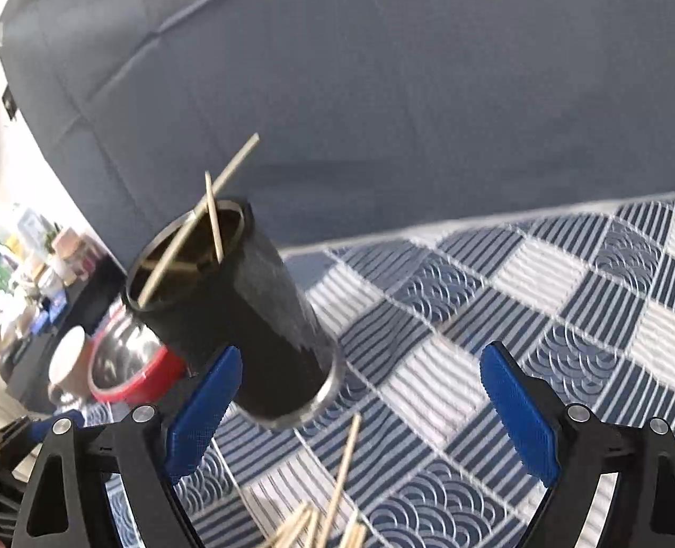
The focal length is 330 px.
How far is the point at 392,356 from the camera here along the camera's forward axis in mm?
273

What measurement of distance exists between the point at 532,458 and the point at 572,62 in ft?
1.01

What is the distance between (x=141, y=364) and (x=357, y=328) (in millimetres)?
291

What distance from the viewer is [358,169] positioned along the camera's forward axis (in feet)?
1.06

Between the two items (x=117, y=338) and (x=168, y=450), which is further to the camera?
(x=117, y=338)

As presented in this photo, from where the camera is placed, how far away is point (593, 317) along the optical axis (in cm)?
21.6

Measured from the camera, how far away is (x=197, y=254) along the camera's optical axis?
243mm

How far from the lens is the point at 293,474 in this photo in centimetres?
22.3

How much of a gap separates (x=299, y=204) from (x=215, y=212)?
15.9 cm

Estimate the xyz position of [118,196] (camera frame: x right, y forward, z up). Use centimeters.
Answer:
(-34.1, 41.2, 11.5)

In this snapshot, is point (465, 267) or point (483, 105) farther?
point (465, 267)

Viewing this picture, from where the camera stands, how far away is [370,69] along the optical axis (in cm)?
24.2

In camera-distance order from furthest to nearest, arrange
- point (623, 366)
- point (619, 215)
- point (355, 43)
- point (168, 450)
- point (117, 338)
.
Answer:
point (117, 338) → point (619, 215) → point (355, 43) → point (623, 366) → point (168, 450)

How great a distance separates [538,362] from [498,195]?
0.18 m

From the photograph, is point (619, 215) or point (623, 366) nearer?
point (623, 366)

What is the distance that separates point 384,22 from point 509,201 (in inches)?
8.86

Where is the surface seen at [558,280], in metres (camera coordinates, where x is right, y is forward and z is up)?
(0.206, 0.256, -0.009)

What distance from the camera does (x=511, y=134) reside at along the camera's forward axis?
10.14 inches

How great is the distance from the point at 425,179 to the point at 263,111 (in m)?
0.18

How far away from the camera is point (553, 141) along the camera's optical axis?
249 mm

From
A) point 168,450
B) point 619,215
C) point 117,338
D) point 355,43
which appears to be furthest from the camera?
point 117,338

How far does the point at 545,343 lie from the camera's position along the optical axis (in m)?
0.22

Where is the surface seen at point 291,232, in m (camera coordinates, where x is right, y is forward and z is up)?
(-0.058, 0.405, 0.052)
